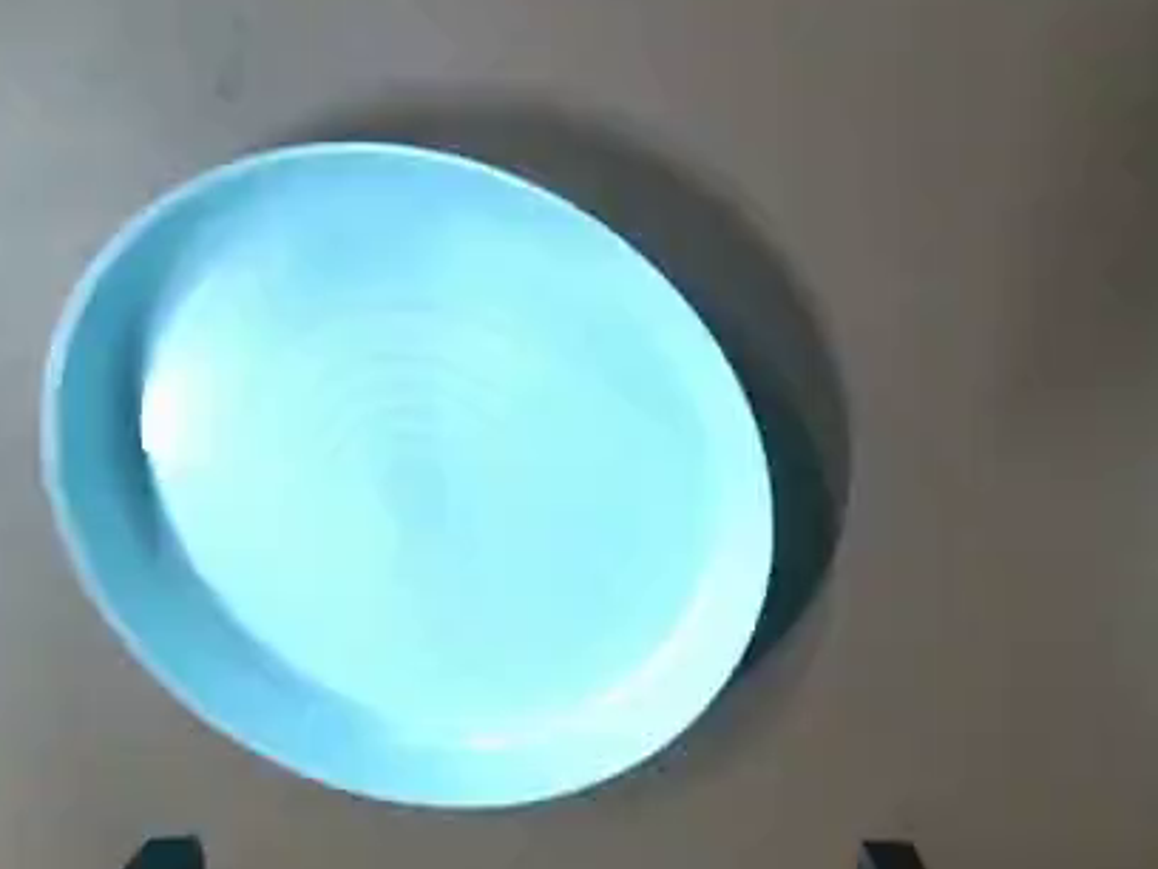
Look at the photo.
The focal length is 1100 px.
Q: Determine whether the blue plate at <410, 487> is narrower than 80 mm. True or false?
A: False
